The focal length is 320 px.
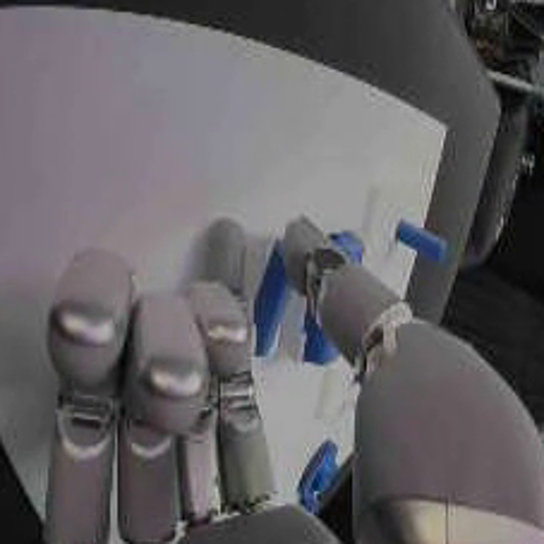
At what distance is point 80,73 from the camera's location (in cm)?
7.7

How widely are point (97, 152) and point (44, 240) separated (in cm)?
2.7

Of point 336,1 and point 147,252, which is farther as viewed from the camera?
point 336,1

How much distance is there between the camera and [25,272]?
80 mm

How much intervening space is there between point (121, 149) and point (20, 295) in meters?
0.048

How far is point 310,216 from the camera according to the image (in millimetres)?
177

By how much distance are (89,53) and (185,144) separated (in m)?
0.042

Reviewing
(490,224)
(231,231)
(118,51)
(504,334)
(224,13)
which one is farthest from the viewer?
(504,334)

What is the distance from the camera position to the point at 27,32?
6.3cm

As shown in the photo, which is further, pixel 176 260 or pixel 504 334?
pixel 504 334

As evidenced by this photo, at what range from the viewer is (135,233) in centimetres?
10.6

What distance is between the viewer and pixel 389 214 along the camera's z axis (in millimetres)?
251

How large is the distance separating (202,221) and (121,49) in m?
0.060

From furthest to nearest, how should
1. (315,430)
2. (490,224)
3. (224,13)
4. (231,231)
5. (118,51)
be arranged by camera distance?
1. (490,224)
2. (315,430)
3. (231,231)
4. (224,13)
5. (118,51)

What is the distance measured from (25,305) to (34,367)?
0.74 inches

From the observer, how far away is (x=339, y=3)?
144 millimetres

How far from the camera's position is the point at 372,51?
177 mm

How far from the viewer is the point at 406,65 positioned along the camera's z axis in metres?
0.210

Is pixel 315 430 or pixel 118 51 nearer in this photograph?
pixel 118 51

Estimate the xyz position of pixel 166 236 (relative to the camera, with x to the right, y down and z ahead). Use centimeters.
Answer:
(-3.9, -1.1, 11.6)

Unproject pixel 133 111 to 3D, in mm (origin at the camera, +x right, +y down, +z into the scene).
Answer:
(-44, -42, 93)

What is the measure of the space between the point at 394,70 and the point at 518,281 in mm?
3073

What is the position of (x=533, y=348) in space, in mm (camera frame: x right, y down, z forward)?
(1791, 368, 1726)
